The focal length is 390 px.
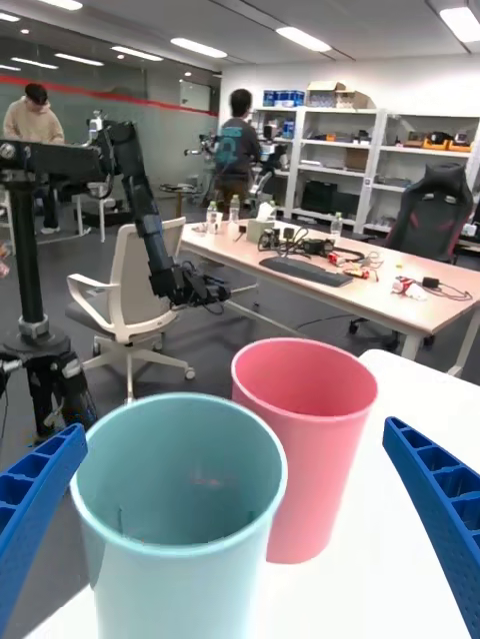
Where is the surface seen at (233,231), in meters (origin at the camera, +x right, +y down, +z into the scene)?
(-0.030, -0.596, 2.596)

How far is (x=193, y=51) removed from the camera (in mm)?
7039

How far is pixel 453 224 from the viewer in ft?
8.705

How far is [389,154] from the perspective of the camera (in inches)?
256.14

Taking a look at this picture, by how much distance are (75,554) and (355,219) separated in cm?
679.0

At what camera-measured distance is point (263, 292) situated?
12.704 ft

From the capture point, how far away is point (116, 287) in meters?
1.797

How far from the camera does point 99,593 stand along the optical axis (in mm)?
280

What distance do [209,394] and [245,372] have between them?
5.770 ft

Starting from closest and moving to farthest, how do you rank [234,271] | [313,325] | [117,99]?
[313,325] < [234,271] < [117,99]

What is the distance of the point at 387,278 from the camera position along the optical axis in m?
1.921

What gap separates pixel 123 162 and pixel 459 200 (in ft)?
8.894

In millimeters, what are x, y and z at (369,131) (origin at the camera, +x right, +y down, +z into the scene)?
(2210, -3196, 6556)

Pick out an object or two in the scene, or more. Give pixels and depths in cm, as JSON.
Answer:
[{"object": "light blue bin", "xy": [180, 520], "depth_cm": 40.2}, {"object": "pink bin", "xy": [306, 438], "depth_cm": 37.1}, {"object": "white desk", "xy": [399, 589], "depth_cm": 44.1}]

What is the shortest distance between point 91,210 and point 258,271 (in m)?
4.538

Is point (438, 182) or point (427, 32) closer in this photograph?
point (438, 182)

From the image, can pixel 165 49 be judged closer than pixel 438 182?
No

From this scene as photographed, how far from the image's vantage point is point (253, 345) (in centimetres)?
48.1
